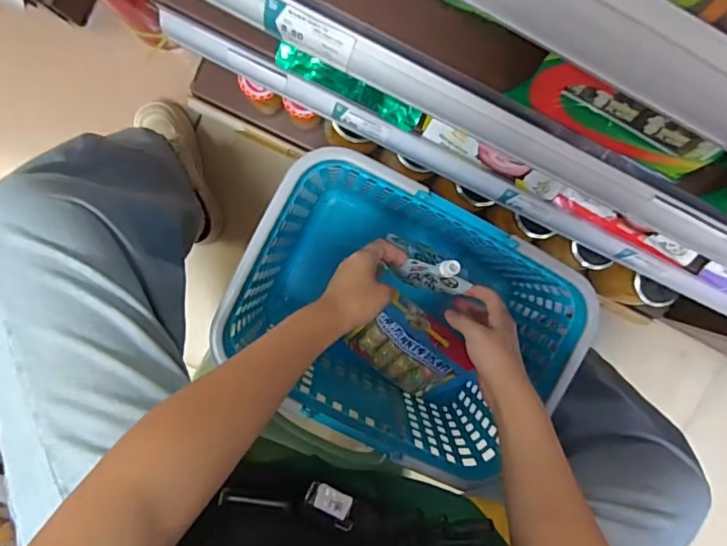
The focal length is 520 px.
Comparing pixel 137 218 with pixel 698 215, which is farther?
pixel 137 218

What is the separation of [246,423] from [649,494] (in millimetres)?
427

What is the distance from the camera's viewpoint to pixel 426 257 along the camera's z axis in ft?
2.083

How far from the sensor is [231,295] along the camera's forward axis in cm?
57.3

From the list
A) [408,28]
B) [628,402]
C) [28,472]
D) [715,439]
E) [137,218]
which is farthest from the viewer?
[715,439]

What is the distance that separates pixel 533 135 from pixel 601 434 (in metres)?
0.397

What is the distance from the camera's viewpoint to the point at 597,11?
20.0 cm

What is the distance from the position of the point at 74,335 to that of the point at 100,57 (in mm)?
737

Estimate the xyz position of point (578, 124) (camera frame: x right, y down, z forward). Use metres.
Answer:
(0.155, -0.107, 0.379)

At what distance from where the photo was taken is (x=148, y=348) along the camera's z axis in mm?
494

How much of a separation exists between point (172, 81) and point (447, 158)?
66.6 cm

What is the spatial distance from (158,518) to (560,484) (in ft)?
0.987

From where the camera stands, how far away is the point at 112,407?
45.4 cm

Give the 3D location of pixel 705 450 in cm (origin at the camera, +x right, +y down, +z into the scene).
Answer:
(82.6, 42.7, 126.7)

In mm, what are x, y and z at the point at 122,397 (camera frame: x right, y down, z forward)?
(-211, 109, 460)

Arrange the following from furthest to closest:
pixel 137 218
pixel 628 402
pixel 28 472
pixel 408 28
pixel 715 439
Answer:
pixel 715 439
pixel 628 402
pixel 137 218
pixel 28 472
pixel 408 28

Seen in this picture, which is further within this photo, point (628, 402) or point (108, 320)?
point (628, 402)

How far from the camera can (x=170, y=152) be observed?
0.812 meters

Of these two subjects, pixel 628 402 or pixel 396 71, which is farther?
pixel 628 402

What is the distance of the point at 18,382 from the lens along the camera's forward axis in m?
0.435

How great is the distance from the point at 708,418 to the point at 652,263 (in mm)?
850

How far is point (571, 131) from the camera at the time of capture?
0.390 meters

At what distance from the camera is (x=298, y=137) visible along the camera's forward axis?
840 millimetres
